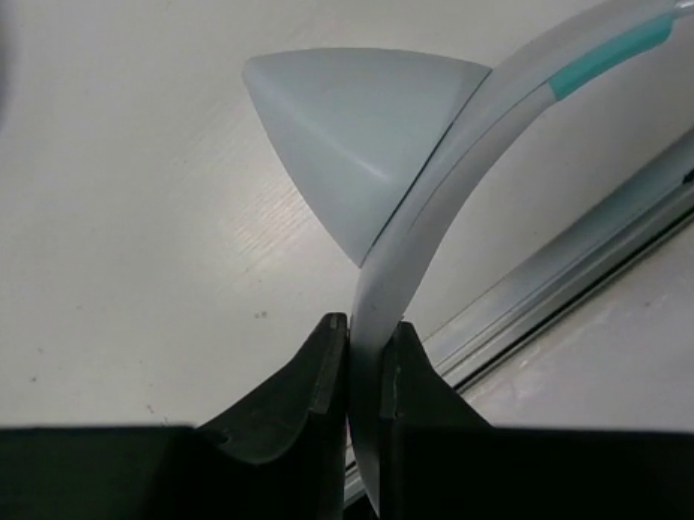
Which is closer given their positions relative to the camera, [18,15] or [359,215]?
[359,215]

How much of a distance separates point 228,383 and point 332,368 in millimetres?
328

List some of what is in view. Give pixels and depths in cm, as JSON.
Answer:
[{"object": "headband", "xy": [513, 87], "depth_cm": 11.1}]

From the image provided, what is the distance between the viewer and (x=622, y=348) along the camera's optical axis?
349 millimetres

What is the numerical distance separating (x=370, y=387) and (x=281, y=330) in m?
0.283

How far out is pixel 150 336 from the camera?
42.1 cm

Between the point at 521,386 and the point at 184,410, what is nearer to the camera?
the point at 521,386

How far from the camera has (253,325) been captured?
1.319 ft

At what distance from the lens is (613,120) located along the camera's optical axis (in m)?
0.321

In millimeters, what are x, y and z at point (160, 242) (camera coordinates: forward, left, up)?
(400, 123, 11)

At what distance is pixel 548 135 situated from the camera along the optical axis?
331 mm

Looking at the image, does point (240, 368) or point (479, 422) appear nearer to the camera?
point (479, 422)

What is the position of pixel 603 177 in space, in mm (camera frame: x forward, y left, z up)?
(330, -149, 48)

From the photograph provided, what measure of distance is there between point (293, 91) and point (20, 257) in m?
0.372

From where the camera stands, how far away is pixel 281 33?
0.347m

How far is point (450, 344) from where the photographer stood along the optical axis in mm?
378

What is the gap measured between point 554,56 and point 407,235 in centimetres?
4.5

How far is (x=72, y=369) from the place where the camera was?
0.442 metres
